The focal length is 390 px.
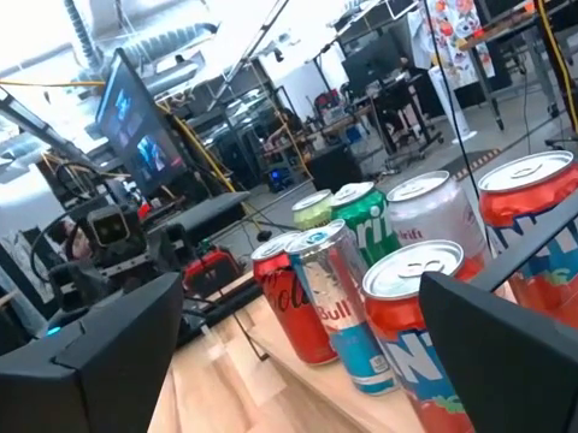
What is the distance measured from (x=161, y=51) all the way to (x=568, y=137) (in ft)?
13.247

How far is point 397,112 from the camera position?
4.650 m

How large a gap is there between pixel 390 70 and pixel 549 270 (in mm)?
4687

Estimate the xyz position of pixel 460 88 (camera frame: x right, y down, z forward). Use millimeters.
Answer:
(1792, -1343, 4184)

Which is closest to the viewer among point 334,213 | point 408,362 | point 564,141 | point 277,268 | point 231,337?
point 408,362

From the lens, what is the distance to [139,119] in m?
1.140

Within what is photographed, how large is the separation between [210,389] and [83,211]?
1.034 ft

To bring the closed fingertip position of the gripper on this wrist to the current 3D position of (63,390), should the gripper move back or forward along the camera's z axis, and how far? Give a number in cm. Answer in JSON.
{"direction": "back", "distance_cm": 5.5}

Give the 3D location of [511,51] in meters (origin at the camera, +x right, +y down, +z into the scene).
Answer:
(2.201, -1.643, 3.979)

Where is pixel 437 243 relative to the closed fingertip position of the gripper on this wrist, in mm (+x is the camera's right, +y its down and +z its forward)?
(80, -4, 119)

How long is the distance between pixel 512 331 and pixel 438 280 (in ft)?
0.089

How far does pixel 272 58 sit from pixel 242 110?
2.513 feet

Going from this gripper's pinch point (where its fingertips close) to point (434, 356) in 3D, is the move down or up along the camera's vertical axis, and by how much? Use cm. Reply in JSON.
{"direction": "down", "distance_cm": 5.1}

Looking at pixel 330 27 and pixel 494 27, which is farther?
pixel 330 27

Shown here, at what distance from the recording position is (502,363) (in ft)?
0.253

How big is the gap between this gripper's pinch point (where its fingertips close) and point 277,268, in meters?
0.245

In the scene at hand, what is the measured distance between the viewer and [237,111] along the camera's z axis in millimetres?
5067

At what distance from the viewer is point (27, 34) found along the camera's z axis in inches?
139.81

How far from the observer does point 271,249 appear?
37.9 cm

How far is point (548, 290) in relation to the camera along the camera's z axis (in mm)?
254

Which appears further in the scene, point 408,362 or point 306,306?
point 306,306

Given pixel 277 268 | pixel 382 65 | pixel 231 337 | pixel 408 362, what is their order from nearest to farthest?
pixel 408 362 < pixel 277 268 < pixel 231 337 < pixel 382 65

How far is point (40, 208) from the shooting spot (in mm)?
4549

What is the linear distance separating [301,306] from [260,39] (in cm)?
517.4

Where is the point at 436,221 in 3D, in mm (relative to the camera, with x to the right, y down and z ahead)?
(119, 5, 324)

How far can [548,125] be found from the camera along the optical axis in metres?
3.284

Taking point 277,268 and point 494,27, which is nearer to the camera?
point 277,268
